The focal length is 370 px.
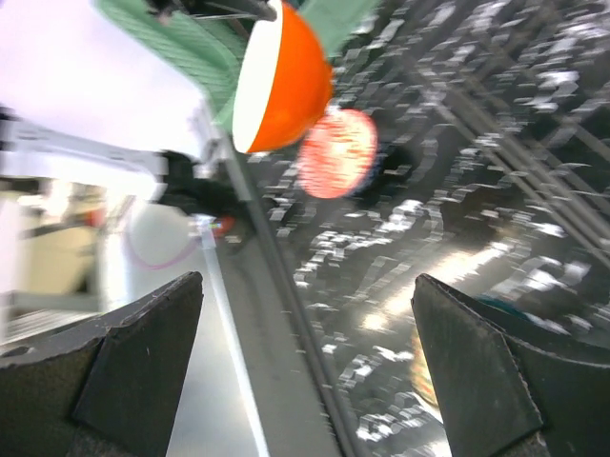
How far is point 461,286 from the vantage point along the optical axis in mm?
385

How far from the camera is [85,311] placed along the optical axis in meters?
2.353

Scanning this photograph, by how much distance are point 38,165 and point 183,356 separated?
0.483 metres

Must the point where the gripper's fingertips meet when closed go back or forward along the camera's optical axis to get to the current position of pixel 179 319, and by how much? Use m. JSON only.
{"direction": "back", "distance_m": 0.025}

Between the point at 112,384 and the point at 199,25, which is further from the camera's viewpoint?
the point at 199,25

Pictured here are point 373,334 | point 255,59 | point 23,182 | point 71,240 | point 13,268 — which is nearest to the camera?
point 255,59

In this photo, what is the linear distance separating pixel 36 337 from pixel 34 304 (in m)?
0.247

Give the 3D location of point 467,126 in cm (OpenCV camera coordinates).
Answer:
(17.8, -12.0, 41.7)

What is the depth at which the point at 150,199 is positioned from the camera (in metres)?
0.580

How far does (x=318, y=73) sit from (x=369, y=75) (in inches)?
11.82

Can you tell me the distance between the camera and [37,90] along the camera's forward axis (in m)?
0.719

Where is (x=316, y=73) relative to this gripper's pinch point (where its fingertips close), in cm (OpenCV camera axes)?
(0.8, -13.2, 11.5)

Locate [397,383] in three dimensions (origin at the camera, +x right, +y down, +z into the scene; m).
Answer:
(0.098, 0.166, 0.408)

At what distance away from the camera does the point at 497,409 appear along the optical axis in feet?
0.272

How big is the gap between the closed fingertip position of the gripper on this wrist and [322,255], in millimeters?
374

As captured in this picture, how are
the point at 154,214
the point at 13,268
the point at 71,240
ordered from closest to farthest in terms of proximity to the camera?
the point at 154,214, the point at 13,268, the point at 71,240

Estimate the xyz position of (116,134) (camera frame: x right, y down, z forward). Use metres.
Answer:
(-0.440, -0.224, 0.848)

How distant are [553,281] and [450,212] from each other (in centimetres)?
12.0

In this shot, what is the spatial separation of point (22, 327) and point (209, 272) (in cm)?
215.0

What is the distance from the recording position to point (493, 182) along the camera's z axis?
0.385 metres

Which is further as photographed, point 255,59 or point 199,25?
point 199,25

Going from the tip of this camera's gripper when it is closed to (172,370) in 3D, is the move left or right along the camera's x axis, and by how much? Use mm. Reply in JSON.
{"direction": "left", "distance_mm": 42}

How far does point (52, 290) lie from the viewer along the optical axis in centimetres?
251.1

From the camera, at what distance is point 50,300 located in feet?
7.341

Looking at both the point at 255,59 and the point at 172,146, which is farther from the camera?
the point at 172,146

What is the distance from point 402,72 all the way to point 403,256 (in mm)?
248

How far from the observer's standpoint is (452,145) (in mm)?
424
